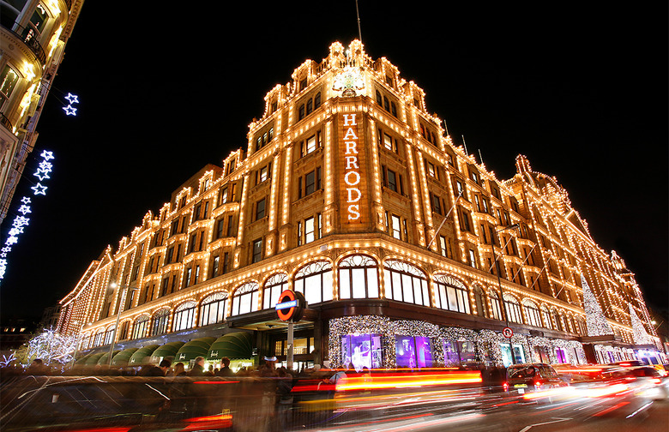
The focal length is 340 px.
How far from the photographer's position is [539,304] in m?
40.0

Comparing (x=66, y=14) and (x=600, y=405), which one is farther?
(x=66, y=14)

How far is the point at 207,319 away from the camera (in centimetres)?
3172

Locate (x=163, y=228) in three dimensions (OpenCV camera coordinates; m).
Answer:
(-24.50, 1.78, 48.78)

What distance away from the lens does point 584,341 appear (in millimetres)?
43094

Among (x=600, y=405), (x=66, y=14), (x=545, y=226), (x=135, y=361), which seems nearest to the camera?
(x=600, y=405)

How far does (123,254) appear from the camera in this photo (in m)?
56.2

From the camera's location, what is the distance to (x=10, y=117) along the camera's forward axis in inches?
882

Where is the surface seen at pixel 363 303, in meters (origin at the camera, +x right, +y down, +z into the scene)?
(1.78, 5.39, 21.08)

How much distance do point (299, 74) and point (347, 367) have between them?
31.3m

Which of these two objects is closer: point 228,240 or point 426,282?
point 426,282

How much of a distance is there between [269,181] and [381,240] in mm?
14592

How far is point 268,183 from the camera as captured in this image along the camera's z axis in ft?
108

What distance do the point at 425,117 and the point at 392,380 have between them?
32.9 metres

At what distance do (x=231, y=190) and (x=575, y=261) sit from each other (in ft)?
186

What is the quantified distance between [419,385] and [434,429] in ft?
12.4

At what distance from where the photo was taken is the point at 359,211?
24.6m

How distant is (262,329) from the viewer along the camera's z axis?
2617cm

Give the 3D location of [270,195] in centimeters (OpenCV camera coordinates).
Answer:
(-591, -187, 3153)

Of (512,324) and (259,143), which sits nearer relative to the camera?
(512,324)

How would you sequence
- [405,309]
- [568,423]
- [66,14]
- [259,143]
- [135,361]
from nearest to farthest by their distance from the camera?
[568,423]
[405,309]
[66,14]
[135,361]
[259,143]

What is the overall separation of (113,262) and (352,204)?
54.2 m

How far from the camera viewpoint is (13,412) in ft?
12.2
